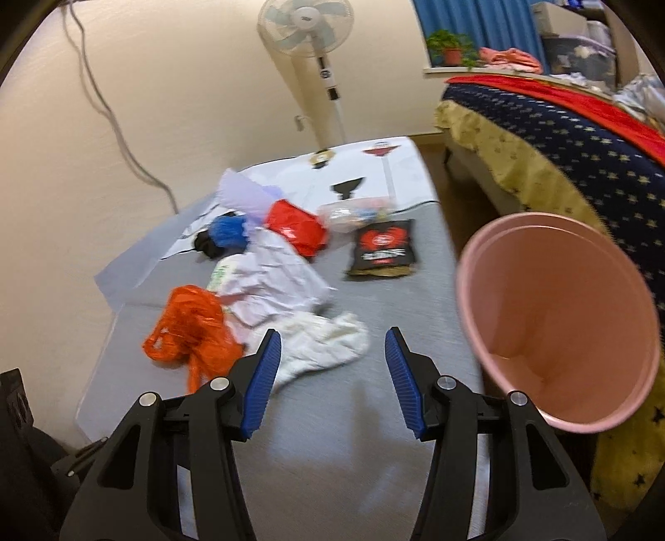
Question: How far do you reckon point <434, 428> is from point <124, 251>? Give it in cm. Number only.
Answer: 48.5

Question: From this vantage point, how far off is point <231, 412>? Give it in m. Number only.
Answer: 0.065

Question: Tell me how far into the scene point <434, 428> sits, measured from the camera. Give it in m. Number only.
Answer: 0.060

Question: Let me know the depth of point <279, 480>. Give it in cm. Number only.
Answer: 12.3

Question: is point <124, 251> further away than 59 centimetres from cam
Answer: Nope

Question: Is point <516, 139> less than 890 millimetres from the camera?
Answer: Yep

